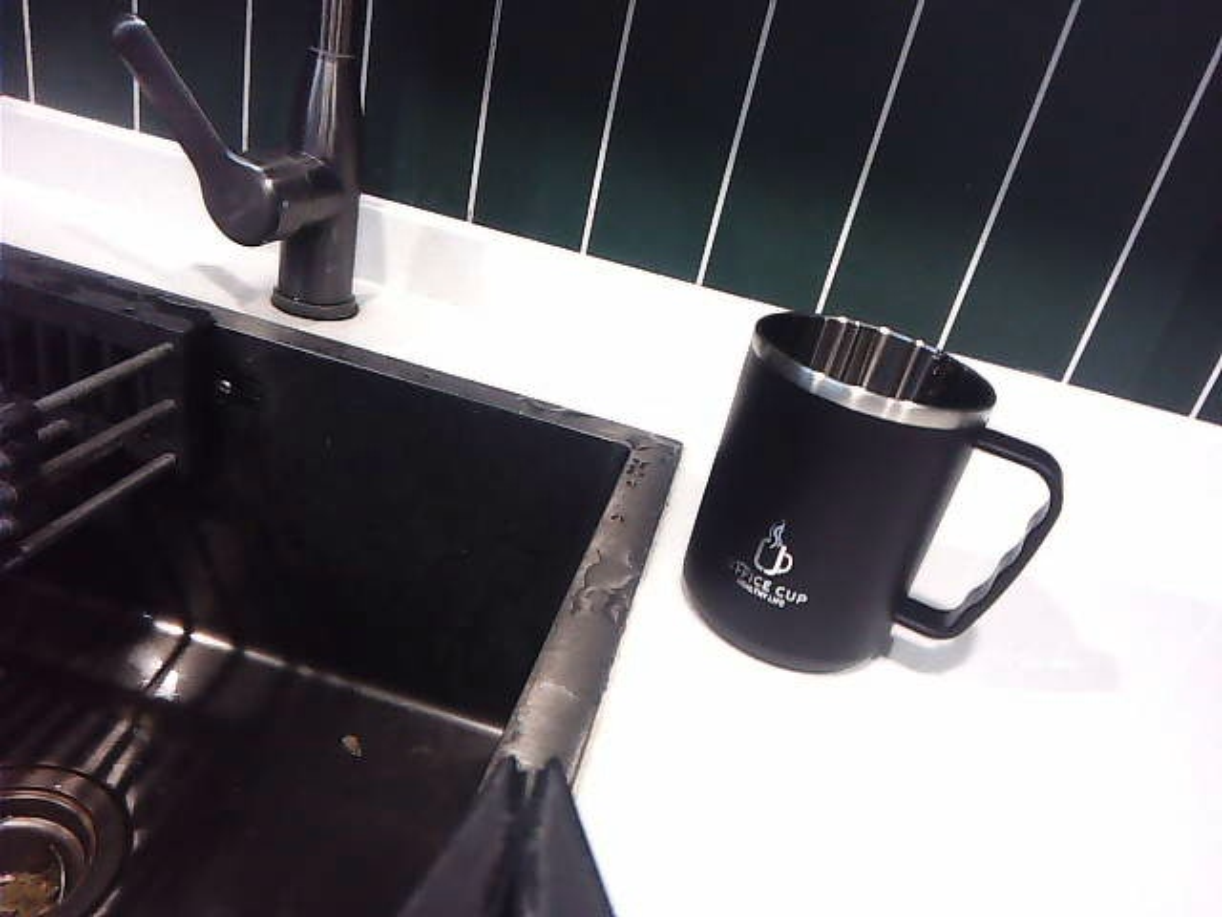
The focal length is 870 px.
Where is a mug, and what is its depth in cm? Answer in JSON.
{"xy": [854, 428], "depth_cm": 26.9}
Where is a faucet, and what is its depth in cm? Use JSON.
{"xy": [294, 199], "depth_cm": 44.1}
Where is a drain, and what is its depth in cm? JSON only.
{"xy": [62, 822], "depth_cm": 41.1}
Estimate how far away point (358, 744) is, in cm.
48.9
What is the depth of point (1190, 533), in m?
0.51
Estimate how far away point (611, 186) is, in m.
0.53
